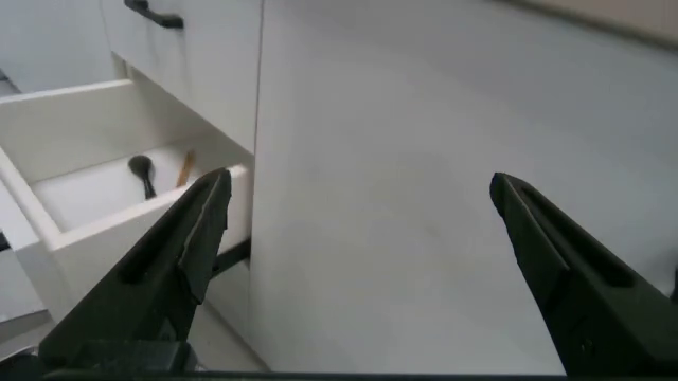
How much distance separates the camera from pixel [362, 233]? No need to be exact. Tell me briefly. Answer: 310 millimetres or so.
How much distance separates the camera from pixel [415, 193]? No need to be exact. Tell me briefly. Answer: 260 millimetres or so.
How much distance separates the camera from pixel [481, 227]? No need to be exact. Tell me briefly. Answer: 235 millimetres or so.
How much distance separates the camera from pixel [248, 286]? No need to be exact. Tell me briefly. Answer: 518 millimetres or so.
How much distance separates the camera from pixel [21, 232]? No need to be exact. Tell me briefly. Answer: 307 millimetres or so.
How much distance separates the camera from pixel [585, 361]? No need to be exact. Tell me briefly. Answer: 77 millimetres or so.
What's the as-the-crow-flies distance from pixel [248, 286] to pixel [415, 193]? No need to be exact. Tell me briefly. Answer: 352 millimetres
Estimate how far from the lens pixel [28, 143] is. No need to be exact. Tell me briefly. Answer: Maybe 515 millimetres.
